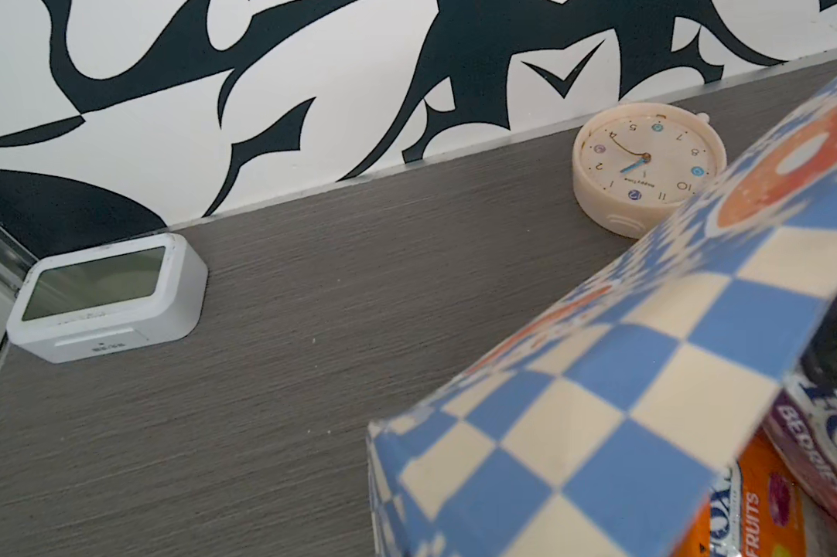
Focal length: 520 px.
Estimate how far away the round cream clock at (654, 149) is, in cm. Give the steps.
Actual size ≈ 13.4 cm
Edges: (579, 205), (701, 115)
Size in pixels = √((701 - 579)² + (205 - 115)²) = 152 px
Distance = focal length × actual size / size in pixels = 520 × 13.4 / 152 = 45.8 cm
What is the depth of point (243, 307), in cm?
44.4
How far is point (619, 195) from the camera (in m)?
0.428
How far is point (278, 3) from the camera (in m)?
0.434
